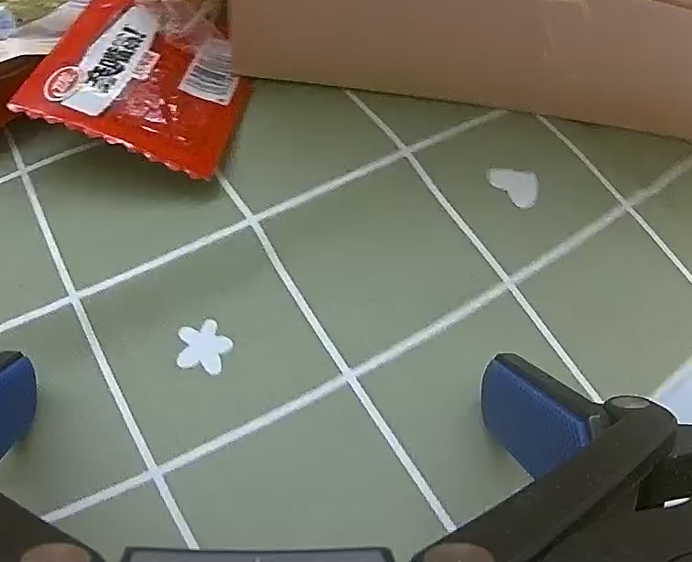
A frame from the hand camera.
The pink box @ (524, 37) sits 186 mm from the camera.
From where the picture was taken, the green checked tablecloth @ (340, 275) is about 174 mm away.
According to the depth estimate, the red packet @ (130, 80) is 186 mm from the camera.
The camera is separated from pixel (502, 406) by 133 mm.
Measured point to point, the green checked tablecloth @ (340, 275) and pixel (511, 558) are 118 mm apart.
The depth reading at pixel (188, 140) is 183 mm.
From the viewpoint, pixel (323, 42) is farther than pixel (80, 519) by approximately 57 mm.
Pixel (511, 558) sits 62 mm from the camera.
